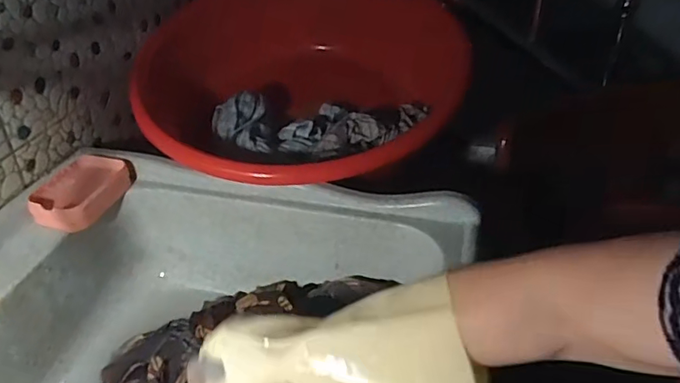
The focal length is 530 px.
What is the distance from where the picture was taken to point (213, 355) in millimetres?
495

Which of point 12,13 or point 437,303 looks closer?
point 437,303

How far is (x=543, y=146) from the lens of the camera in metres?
1.094

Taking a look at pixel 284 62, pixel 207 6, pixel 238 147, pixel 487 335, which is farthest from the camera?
pixel 284 62

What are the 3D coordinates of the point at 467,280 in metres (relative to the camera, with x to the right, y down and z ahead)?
(0.092, 0.065, 0.412)

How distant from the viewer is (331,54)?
1.013m

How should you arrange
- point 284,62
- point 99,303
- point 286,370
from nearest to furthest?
point 286,370, point 99,303, point 284,62

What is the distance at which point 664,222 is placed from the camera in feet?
3.573

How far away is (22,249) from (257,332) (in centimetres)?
33.6

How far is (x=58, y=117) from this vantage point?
0.695 meters

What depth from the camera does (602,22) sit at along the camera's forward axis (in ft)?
4.958

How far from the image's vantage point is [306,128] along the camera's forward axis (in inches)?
32.40

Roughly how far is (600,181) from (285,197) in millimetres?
692

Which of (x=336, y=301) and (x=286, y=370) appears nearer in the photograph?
(x=286, y=370)

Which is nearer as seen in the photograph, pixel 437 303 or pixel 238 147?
pixel 437 303

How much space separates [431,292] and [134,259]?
47.1cm

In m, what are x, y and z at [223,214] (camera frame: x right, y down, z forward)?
(-0.155, 0.030, 0.689)

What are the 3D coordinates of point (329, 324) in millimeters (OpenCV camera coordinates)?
(-11, 111, 456)

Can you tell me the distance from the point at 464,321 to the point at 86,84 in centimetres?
62.4

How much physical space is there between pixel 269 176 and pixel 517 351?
0.359 metres

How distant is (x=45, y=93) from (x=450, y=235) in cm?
54.8

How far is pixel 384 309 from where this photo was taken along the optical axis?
1.436ft

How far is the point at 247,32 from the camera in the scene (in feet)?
3.122
